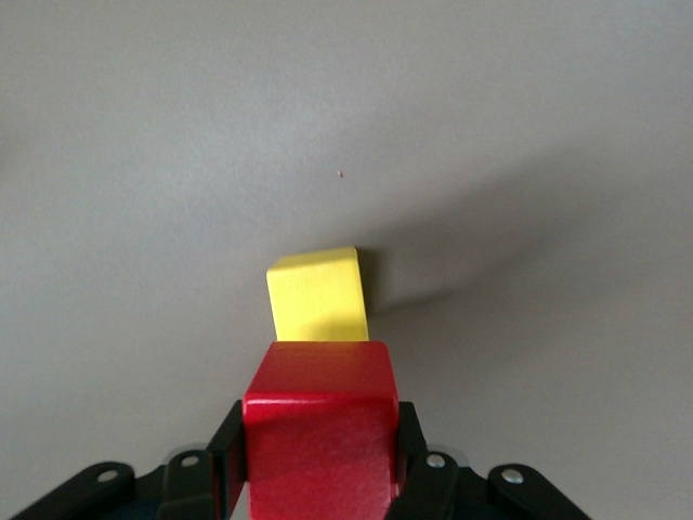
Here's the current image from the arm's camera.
Q: distance between point 291,203 and point 95,419?
(A) 28.4 inches
(B) 54.1 inches
(C) 14.9 inches
(D) 7.8 inches
D
Point 213,349 — depth?
(A) 6.7 inches
(B) 17.3 inches
(C) 10.8 inches
(D) 4.2 inches
C
Depth reading at point 303,220?
(A) 40.3 inches
(B) 20.3 inches
(C) 10.2 inches
C
Give me the depth of point 664,101.
(A) 4.6 inches
(B) 9.8 inches
(C) 3.1 inches
(D) 6.7 inches
B
Camera-to-point 669,197 range?
(A) 10.2 inches
(B) 5.3 inches
A
What is the direct line distance between point 303,220 and point 669,197?
(A) 9.0 inches
(B) 4.1 inches
(C) 1.9 inches
A
